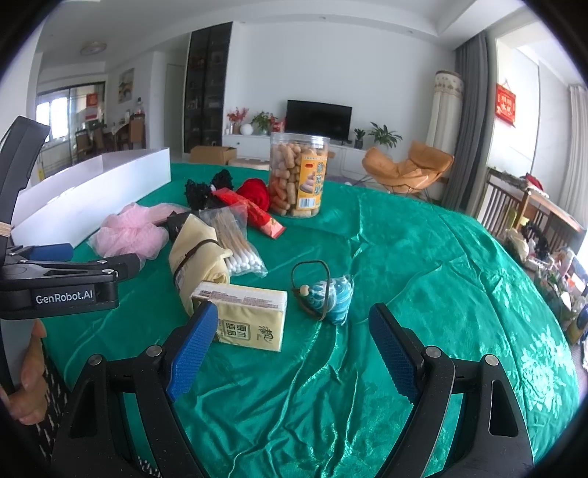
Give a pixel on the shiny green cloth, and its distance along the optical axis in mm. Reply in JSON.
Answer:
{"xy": [404, 257], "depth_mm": 328}

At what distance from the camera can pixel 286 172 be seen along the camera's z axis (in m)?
0.373

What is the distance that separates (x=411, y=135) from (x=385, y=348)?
3086 millimetres

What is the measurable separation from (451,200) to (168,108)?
16.189 feet

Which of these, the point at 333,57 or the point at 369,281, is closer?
the point at 369,281

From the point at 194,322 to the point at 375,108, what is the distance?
10.075ft

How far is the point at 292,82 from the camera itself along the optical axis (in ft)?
8.107

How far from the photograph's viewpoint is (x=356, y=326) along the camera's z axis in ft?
0.683

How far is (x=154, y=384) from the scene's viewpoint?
5.2 cm

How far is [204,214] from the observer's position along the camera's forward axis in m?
0.315

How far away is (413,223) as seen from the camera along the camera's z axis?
45.2 centimetres

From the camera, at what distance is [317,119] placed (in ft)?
8.623

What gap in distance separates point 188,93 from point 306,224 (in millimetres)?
3718

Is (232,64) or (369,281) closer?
(369,281)

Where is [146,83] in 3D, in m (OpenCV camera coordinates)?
(-2.805, -3.096, 2.889)

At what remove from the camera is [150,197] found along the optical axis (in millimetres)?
451

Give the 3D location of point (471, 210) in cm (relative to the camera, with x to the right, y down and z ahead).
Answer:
(190.9, -34.6, 183.6)

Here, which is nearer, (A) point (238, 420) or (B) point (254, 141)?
(A) point (238, 420)
